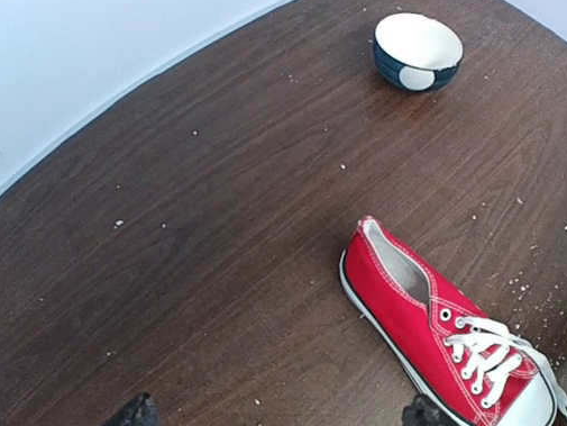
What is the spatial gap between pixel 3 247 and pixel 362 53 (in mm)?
540

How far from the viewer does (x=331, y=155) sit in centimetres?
40.9

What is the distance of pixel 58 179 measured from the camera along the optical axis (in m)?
0.427

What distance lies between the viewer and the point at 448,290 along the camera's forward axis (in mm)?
282

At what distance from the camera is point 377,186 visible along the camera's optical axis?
388 mm

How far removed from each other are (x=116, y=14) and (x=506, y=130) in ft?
1.690

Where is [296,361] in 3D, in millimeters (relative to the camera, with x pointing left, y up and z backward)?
(-12, -130, -315)

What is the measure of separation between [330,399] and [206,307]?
0.142 meters

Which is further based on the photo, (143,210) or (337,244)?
(143,210)

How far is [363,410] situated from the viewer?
291 millimetres

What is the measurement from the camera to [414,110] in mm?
432

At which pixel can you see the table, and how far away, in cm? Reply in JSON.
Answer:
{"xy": [189, 221], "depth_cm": 38.4}

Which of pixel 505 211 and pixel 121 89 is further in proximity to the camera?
pixel 121 89

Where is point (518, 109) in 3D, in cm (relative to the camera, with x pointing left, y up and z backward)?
(-31.3, 13.9, -42.7)

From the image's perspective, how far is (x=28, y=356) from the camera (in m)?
0.325

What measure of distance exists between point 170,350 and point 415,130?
1.166ft

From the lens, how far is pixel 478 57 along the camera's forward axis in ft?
1.558

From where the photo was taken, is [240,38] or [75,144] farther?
[240,38]
